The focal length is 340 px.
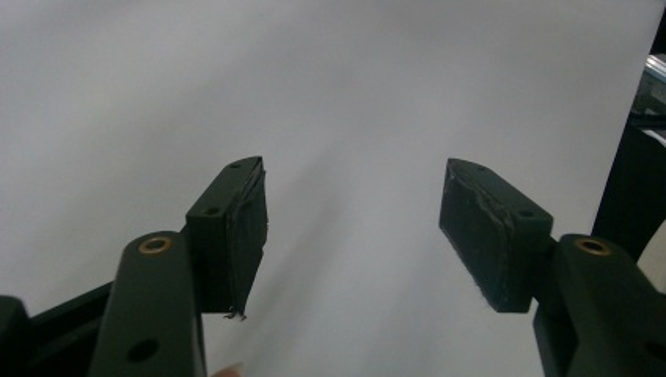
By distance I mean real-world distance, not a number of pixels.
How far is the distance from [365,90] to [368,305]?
12.1cm

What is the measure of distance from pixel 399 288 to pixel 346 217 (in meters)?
0.042

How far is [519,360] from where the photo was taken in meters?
0.161

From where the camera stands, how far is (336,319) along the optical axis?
151mm

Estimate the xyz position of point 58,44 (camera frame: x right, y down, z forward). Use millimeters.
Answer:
(-140, -74, 173)

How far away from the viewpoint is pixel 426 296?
164mm

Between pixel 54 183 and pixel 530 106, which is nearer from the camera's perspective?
pixel 54 183

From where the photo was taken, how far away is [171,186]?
158 millimetres

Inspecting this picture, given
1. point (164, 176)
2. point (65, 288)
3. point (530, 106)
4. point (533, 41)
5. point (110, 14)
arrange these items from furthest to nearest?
point (533, 41) → point (530, 106) → point (110, 14) → point (164, 176) → point (65, 288)

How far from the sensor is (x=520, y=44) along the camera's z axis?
0.248 m

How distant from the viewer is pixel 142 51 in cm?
18.2

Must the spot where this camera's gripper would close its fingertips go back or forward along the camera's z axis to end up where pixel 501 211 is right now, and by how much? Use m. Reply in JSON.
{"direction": "back", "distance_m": 0.026}

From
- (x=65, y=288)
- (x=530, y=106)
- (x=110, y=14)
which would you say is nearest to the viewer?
(x=65, y=288)

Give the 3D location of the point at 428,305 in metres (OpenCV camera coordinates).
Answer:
(0.045, 0.056, 0.162)

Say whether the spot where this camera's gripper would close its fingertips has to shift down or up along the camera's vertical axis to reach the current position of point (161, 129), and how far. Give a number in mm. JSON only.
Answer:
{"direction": "up", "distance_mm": 25}

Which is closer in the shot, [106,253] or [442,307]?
[106,253]

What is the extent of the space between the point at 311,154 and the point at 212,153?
49 mm

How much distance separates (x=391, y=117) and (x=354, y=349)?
0.126 meters

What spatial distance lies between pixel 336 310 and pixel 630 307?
0.371 feet

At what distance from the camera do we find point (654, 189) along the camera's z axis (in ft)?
1.037

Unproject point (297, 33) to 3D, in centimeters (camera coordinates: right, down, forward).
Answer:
(-2.2, -9.5, 20.8)

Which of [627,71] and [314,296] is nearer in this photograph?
[314,296]

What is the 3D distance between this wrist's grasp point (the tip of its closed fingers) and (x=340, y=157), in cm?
7.5

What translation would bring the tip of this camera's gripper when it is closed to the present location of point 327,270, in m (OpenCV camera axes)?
(-0.007, 0.043, 0.051)

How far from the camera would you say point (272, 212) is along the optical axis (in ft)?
0.536

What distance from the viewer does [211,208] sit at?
0.079 meters

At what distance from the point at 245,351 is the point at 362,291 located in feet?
0.184
